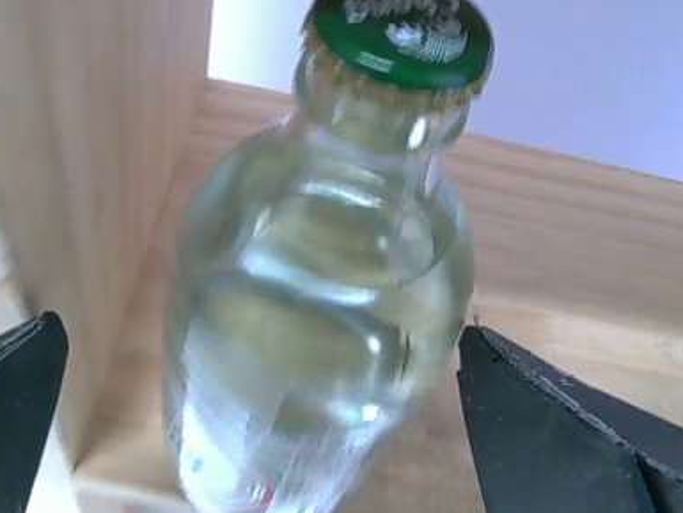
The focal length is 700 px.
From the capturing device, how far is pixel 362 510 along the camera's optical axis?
0.747 ft

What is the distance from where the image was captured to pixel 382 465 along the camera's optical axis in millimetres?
238

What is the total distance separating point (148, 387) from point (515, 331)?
0.480 feet

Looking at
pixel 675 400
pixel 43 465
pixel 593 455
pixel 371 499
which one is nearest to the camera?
pixel 593 455

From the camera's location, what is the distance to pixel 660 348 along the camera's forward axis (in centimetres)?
29.6

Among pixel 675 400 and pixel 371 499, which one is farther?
pixel 675 400

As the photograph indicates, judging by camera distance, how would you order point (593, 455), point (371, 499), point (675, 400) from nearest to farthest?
point (593, 455)
point (371, 499)
point (675, 400)

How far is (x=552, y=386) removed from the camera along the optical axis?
0.108 meters

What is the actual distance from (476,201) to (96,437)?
195mm

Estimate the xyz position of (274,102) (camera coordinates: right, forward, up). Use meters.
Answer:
(-0.033, 0.334, 0.075)

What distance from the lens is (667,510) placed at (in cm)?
7.1

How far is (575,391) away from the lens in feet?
0.350

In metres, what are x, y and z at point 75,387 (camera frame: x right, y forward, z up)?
(-0.077, 0.196, -0.038)

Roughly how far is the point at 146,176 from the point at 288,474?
0.398 ft

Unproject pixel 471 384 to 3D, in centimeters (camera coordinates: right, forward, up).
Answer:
(2.6, 14.2, -2.6)

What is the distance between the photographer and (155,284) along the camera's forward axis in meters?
0.256

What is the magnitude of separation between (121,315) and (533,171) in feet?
0.691

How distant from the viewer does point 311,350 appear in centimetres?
14.2

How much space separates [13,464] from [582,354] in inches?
8.95

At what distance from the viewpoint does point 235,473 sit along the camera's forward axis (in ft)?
0.578

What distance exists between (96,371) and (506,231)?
18.8 cm

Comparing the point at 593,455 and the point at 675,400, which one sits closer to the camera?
the point at 593,455

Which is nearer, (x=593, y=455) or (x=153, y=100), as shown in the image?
(x=593, y=455)
